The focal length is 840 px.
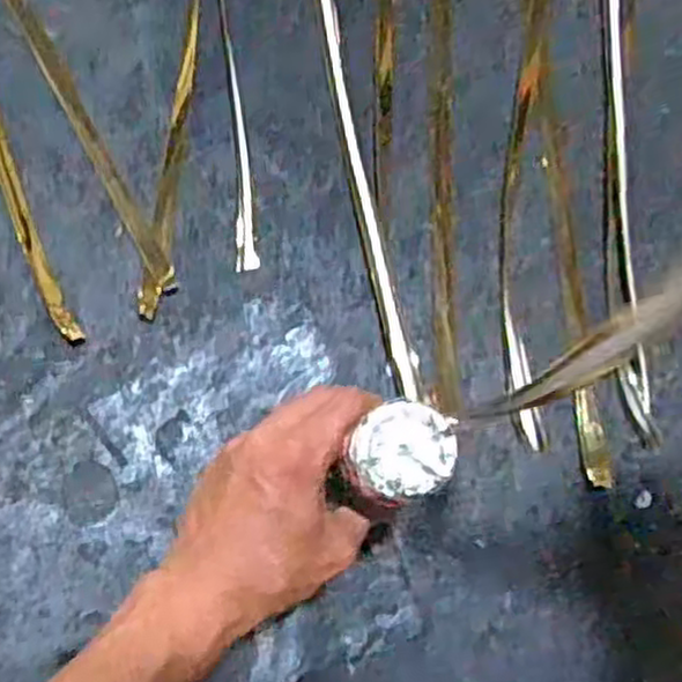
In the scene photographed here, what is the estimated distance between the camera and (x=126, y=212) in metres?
0.57

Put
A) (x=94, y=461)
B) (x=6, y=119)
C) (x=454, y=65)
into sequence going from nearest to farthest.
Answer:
(x=94, y=461) < (x=6, y=119) < (x=454, y=65)

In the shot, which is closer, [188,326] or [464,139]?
[188,326]

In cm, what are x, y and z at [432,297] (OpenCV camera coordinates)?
(5.9, -2.8, 60.2)

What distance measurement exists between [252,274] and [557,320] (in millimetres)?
205

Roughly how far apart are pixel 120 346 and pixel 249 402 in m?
0.09

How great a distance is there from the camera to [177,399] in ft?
1.75

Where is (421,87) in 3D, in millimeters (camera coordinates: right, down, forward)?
(52, -178, 630)

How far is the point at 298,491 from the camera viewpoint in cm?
39.1

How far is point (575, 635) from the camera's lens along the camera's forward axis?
22.08 inches

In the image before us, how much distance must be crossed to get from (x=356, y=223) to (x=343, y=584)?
9.55 inches

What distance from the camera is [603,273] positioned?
614 millimetres

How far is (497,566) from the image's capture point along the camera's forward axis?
56.0 centimetres

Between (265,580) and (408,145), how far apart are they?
0.35m

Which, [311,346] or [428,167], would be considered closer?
[311,346]

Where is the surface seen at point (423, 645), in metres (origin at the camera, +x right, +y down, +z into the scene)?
(0.050, 0.193, 0.539)

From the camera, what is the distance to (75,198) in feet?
1.87

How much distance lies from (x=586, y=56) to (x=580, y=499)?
307 mm

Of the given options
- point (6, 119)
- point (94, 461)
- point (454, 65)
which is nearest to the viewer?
point (94, 461)

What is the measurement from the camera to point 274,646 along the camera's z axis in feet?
1.71

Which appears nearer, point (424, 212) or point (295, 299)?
point (295, 299)

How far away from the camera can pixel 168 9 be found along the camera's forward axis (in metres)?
0.61

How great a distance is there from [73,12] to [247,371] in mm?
293
